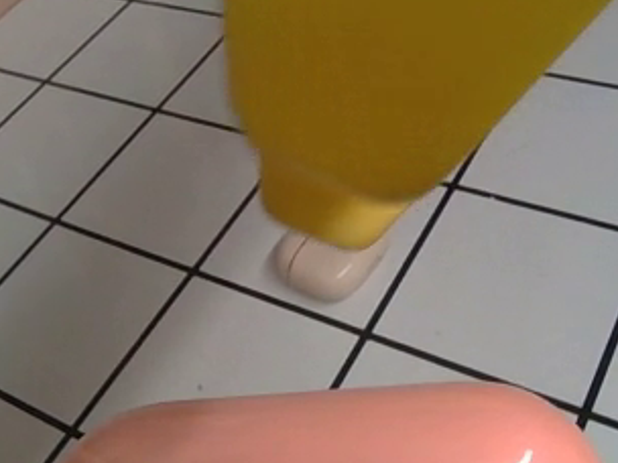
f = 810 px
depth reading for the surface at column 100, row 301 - 41.2 centimeters.
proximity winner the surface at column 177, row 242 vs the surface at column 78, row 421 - The surface at column 78, row 421.
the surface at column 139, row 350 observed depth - 38.6 centimeters.
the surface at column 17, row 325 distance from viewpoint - 41.1 centimeters.
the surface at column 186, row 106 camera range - 50.6 centimeters.
